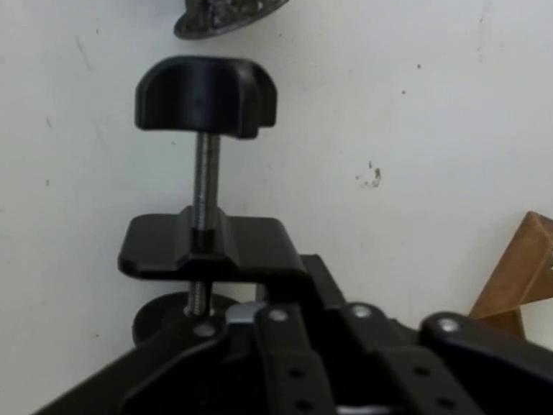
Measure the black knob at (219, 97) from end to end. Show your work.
Actual span ≈ 3.7 cm
Edges: (137, 92), (276, 101)
Span in the image = sqrt((276 - 137)^2 + (101 - 92)^2) = 139 px
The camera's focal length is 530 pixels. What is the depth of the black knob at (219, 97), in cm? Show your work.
Distance = focal length * actual span / span in the image = 530 * 3.7 / 139 = 14.1 cm
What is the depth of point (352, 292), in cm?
23.4
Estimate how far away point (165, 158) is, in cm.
19.7
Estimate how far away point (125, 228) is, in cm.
19.7
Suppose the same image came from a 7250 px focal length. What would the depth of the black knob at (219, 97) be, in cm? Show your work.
Distance = focal length * actual span / span in the image = 7250 * 3.7 / 139 = 193.0 cm
